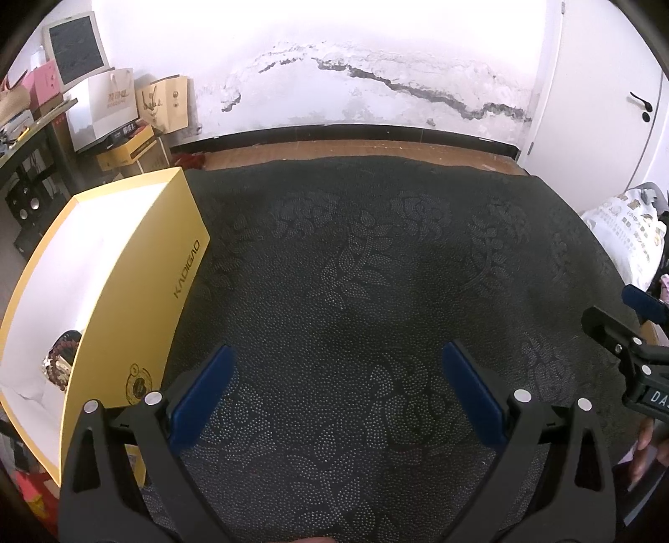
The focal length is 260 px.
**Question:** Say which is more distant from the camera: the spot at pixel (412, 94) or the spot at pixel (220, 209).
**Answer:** spot at pixel (412, 94)

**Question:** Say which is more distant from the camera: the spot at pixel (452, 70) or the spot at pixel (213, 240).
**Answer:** spot at pixel (452, 70)

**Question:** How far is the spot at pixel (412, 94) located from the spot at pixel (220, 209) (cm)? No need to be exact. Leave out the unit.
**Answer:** 145

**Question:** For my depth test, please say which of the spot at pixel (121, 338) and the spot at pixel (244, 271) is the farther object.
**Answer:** spot at pixel (244, 271)

